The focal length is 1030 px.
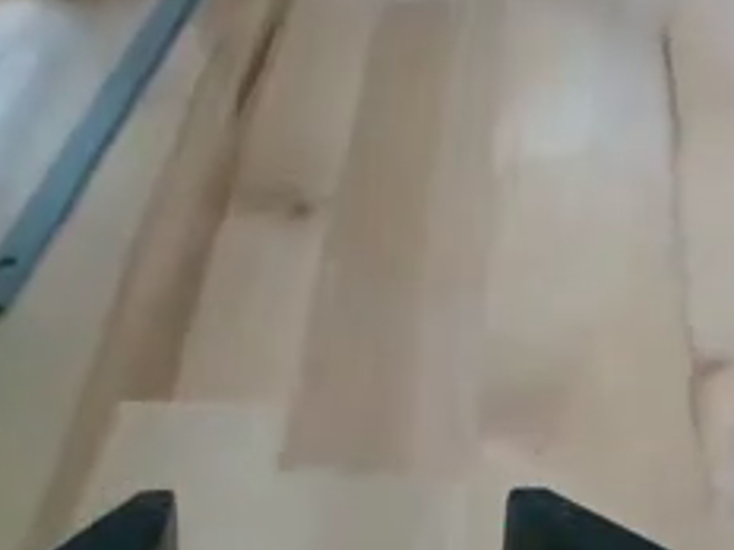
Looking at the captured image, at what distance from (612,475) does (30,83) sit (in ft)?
0.882

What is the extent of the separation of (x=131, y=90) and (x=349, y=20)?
0.084 m

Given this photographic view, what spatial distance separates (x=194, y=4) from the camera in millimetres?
409

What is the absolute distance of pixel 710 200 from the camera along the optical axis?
0.912ft

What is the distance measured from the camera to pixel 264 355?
0.251 meters

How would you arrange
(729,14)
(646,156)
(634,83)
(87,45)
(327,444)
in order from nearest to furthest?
(327,444)
(646,156)
(634,83)
(729,14)
(87,45)

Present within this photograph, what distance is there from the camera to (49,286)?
28.4 centimetres

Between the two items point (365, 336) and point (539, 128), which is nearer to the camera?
point (365, 336)

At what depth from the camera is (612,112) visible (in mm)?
315

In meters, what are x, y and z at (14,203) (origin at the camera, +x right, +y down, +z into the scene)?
(-0.113, -0.023, 0.319)

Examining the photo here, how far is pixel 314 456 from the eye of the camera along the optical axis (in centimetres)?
22.5

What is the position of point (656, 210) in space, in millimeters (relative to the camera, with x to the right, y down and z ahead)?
(74, -16, 277)

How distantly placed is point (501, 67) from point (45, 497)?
0.664 feet

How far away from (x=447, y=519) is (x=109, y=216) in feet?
0.497

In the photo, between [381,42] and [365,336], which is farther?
[381,42]

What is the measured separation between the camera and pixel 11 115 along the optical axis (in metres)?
0.363

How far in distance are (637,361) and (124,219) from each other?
0.502 feet

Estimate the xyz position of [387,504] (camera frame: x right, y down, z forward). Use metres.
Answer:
(0.004, 0.048, 0.213)

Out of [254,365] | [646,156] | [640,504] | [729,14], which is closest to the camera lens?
[640,504]

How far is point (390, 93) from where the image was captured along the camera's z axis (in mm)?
339

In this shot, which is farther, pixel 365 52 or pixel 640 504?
pixel 365 52

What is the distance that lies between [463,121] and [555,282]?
8.0 centimetres

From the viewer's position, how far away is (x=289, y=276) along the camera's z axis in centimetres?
27.4
